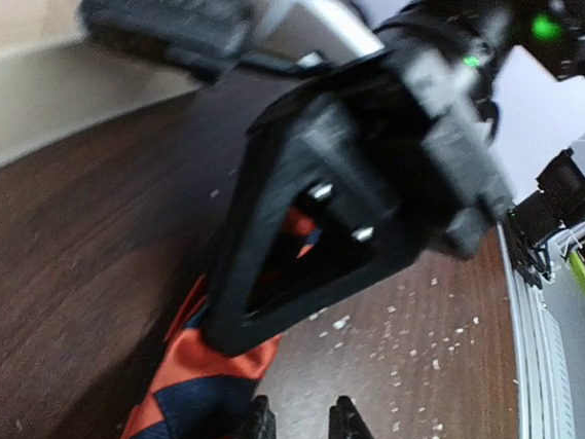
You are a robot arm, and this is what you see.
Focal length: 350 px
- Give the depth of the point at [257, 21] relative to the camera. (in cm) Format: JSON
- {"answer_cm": 9.5}
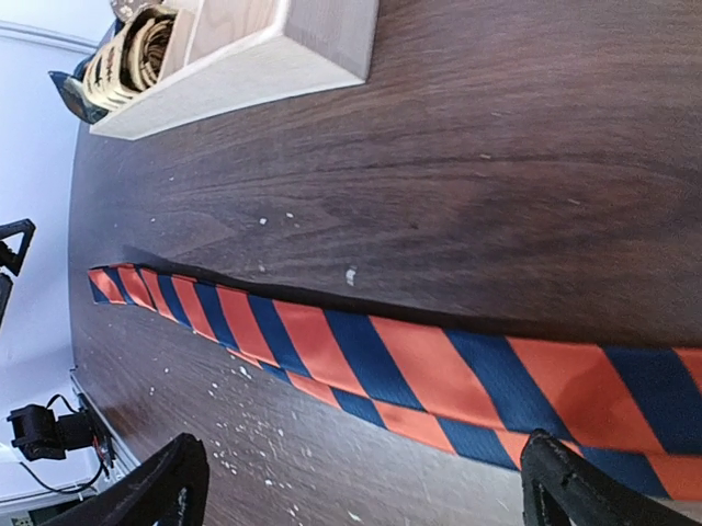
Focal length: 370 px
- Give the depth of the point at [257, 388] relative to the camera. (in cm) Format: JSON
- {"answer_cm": 20.5}
